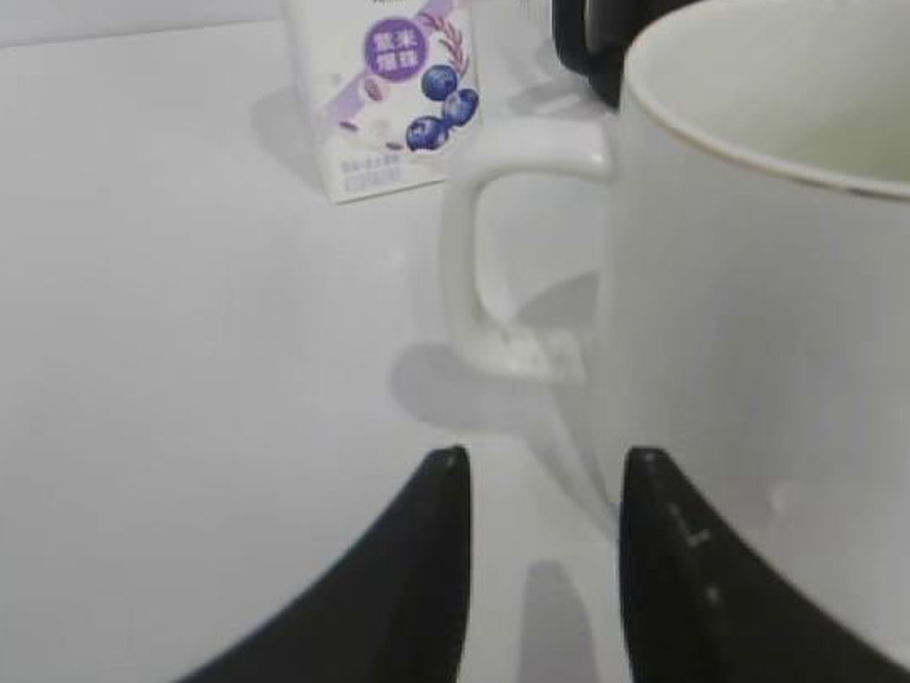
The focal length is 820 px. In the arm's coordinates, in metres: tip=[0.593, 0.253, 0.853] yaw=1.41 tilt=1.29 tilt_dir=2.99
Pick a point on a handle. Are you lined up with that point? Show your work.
Handle: pixel (519, 146)
Going straight down, the gripper lands at: (544, 654)
Offset right in the picture ~ -0.004 m
Offset up in the picture ~ 0.048 m
Picture right, in the arm's axes = (cos(yaw), sin(yaw)) = (cos(1.41), sin(1.41)) = (0.160, 0.987)
Picture up, in the arm's axes = (-sin(yaw), cos(yaw)) = (-0.987, 0.160)
Move = offset right * picture right + offset up * picture up = -0.004 * (0.160, 0.987) + 0.048 * (-0.987, 0.160) = (-0.048, 0.004) m
Target = tip + move = (0.593, 0.253) + (-0.048, 0.004) = (0.545, 0.257) m
Length of the move = sqrt((-0.048)**2 + 0.004**2) = 0.048 m
Lined up (within 0.02 m)? 0.048 >= 0.02, so no
